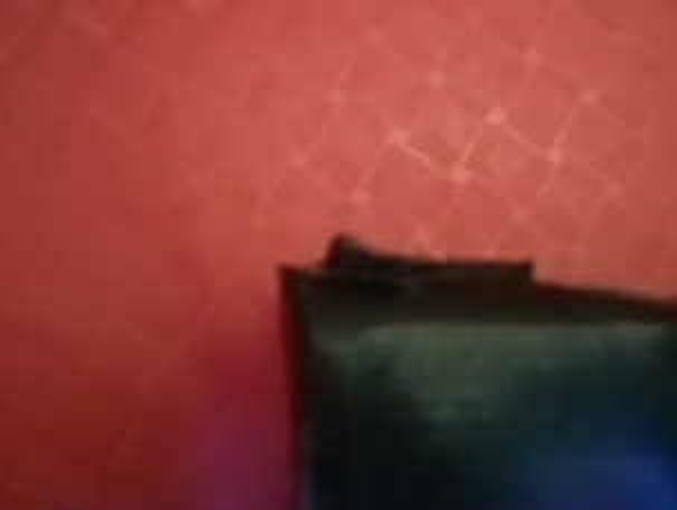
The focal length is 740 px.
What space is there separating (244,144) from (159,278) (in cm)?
1.9

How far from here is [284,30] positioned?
0.093 m

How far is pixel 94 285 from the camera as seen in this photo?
9.2 cm

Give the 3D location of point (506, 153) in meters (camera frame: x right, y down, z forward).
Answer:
(0.021, -0.013, 0.091)

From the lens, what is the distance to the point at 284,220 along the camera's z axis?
0.301 feet

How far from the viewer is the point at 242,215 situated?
0.302 feet

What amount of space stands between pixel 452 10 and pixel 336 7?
1.4cm

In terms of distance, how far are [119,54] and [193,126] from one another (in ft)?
0.041

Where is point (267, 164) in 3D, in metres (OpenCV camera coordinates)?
(-0.009, -0.011, 0.092)

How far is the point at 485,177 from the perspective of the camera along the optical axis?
91mm

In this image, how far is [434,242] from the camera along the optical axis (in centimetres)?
9.1

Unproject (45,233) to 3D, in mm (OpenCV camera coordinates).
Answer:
(-35, -3, 92)

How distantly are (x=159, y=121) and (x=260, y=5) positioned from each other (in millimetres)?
19

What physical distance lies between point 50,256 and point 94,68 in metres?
0.023

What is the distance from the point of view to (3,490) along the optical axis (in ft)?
0.296

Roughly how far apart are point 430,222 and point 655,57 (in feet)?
0.119

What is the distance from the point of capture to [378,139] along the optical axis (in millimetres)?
92

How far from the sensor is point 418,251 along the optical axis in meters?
0.091
